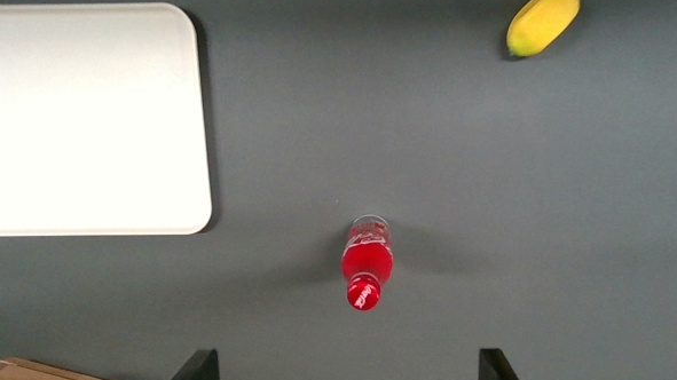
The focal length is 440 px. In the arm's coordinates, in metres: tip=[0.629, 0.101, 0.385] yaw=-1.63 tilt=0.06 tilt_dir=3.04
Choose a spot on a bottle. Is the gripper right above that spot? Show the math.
Bottle: pixel (367, 263)
Going straight down, the gripper lands at: (366, 187)
Error right in the picture ≈ 0.003 m
Error up in the picture ≈ -0.049 m
Picture right, in the arm's axes = (cos(yaw), sin(yaw)) = (cos(-1.63), sin(-1.63)) = (-0.059, -0.998)
Picture up, in the arm's axes = (-sin(yaw), cos(yaw)) = (0.998, -0.059)
Move = error right · picture right + error up · picture up = 0.003 · (-0.059, -0.998) + (-0.049) · (0.998, -0.059) = (-0.049, 0.000) m
Target = tip + move = (0.629, 0.101) + (-0.049, 0.000) = (0.580, 0.101) m
Distance to move = √((-0.049)² + 0.000²) = 0.049 m
Lined up (within 0.02 m)? 0.049 ≥ 0.02, so no
